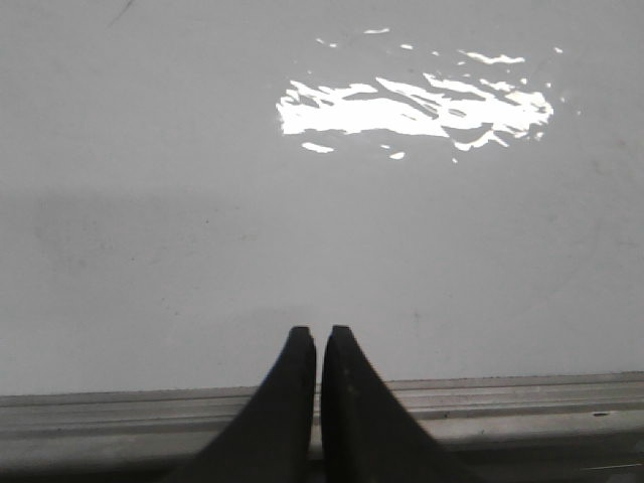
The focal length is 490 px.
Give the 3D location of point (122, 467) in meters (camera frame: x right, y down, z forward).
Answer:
(-0.055, 0.067, 0.137)

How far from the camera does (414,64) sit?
183mm

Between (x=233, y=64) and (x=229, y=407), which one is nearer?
(x=229, y=407)

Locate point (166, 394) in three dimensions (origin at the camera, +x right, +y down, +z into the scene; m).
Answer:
(-0.046, 0.052, 0.149)

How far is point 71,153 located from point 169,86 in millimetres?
39

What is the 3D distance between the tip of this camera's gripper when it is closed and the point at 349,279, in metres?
0.05

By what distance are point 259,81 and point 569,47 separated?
0.389 ft

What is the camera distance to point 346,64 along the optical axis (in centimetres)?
18.0

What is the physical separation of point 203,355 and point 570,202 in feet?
0.44

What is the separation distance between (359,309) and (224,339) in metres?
0.04

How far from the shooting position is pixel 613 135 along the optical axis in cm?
18.4

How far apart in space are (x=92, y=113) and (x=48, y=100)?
0.58 inches

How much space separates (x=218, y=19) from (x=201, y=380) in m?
0.12

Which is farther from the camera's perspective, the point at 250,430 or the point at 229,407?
the point at 229,407

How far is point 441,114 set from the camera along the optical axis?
180 millimetres

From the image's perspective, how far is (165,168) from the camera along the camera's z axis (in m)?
0.17

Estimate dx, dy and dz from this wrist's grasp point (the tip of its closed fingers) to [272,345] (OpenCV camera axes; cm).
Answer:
(-1.5, 0.6, 4.0)

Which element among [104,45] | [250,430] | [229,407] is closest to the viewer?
[250,430]

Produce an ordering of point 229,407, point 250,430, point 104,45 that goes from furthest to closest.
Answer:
point 104,45 > point 229,407 > point 250,430

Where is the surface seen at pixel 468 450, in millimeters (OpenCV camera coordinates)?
(43, 68, 149)

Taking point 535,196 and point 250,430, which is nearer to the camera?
point 250,430

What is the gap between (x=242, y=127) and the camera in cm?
17.1

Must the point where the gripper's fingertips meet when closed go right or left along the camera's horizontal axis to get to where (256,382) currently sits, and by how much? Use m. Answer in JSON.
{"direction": "left", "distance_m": 0.020}

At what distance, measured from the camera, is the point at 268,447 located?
68 millimetres

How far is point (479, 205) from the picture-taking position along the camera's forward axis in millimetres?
173

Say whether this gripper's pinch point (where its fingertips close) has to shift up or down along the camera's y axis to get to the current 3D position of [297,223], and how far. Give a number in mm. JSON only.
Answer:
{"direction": "up", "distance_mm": 32}

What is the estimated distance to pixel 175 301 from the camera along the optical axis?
156 mm
